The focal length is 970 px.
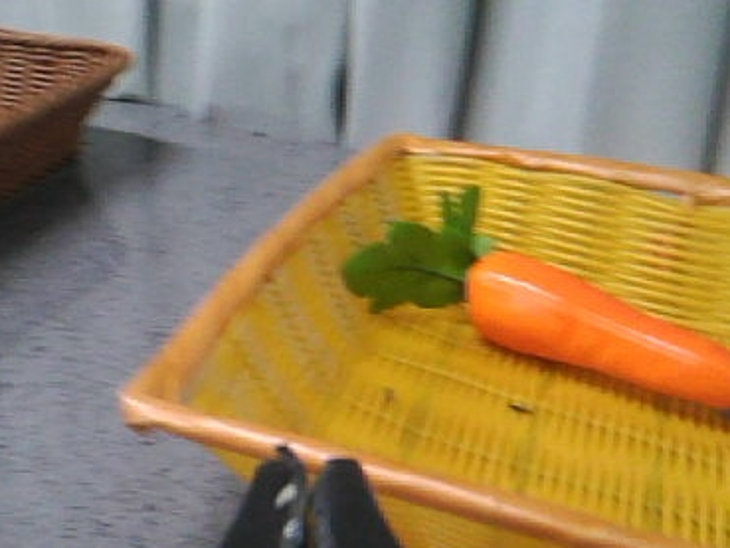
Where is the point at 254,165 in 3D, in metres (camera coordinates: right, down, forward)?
(-0.075, -0.073, 0.647)

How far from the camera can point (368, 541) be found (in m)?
0.091

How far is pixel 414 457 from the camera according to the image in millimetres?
361

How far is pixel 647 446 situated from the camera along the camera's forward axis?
383 millimetres

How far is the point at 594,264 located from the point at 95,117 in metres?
0.400

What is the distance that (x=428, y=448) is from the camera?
367 mm

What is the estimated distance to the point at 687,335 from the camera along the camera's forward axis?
398mm

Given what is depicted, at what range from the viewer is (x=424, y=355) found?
42.6 centimetres

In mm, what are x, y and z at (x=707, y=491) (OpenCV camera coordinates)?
(123, 78, 361)

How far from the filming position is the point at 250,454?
0.882ft

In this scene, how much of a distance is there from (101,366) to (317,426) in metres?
0.109

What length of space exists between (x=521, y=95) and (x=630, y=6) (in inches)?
3.70

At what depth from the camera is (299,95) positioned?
68.4 centimetres

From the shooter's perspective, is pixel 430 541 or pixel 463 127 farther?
pixel 463 127

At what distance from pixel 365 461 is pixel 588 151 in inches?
17.03

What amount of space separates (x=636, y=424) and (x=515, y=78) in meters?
0.328

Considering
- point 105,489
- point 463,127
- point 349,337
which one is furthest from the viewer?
point 463,127

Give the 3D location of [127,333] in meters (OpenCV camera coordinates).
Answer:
(-0.109, 0.027, 0.440)

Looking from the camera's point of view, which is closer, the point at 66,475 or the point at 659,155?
the point at 66,475

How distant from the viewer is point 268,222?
56.6cm

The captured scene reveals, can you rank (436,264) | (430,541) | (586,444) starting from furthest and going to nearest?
(436,264), (586,444), (430,541)

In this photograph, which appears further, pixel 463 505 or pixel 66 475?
pixel 66 475

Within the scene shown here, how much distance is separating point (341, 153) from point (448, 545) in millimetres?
442
